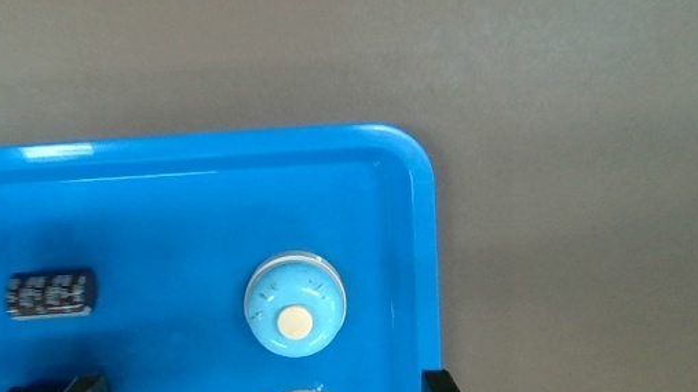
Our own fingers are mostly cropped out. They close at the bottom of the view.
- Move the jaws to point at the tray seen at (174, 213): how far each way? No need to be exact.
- Shift 3 inches left and 1 inch up.
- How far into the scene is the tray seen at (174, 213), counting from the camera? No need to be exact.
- Estimated at 14 inches.
